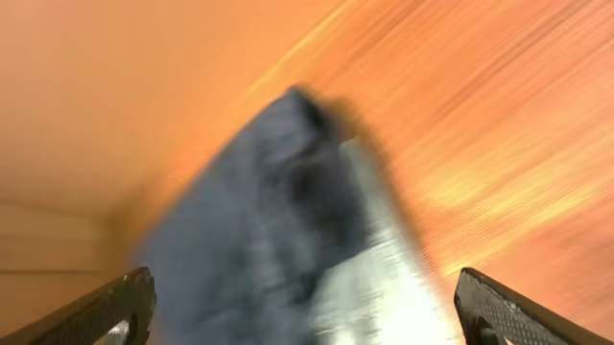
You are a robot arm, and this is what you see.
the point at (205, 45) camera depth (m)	0.404
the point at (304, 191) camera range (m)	0.315
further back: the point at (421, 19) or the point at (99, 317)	point at (421, 19)
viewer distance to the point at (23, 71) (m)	0.330
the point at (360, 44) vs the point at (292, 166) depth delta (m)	0.102
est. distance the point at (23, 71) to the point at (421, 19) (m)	0.458
